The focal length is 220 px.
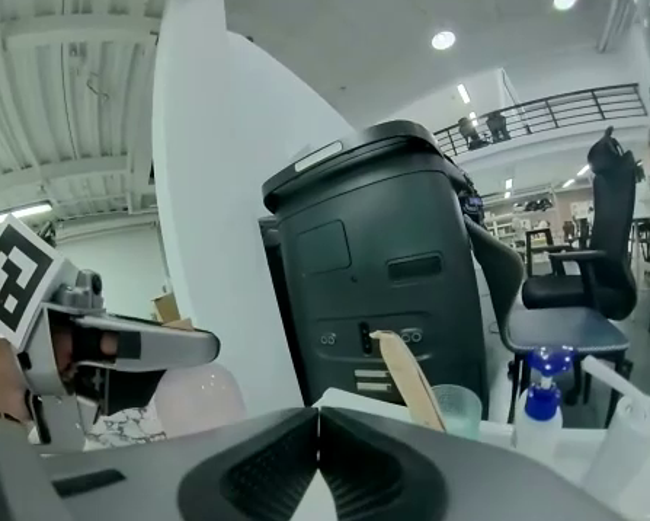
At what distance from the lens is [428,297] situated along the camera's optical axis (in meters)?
0.462

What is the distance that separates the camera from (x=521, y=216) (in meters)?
3.812

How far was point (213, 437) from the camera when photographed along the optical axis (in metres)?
0.059

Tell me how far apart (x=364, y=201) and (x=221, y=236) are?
36.1 cm

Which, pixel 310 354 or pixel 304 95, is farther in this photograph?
pixel 304 95

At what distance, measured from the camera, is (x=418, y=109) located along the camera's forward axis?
4577 mm

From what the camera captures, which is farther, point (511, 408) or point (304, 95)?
point (304, 95)

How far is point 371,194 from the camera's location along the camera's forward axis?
51.0cm

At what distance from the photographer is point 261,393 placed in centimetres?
51.0

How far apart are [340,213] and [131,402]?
0.521 metres

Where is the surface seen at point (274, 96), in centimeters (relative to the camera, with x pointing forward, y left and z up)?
(202.2, 50.6, 169.4)

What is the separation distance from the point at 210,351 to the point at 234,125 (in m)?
0.703

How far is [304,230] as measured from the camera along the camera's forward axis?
1.971ft

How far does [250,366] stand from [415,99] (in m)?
6.108

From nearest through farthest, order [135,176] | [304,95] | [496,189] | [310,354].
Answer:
[310,354] → [135,176] → [304,95] → [496,189]

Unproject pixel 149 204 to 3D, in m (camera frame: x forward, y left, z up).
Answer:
(2.551, 2.389, 0.845)

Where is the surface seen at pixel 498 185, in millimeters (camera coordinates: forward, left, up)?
(4282, -3928, 1839)

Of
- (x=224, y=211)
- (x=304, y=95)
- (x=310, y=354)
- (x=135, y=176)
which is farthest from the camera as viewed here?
(x=304, y=95)

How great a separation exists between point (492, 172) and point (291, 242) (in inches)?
224.40

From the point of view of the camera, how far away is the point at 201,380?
0.151 m

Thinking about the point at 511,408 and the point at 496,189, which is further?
the point at 496,189

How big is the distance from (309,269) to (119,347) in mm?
506

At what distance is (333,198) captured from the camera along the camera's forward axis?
552mm
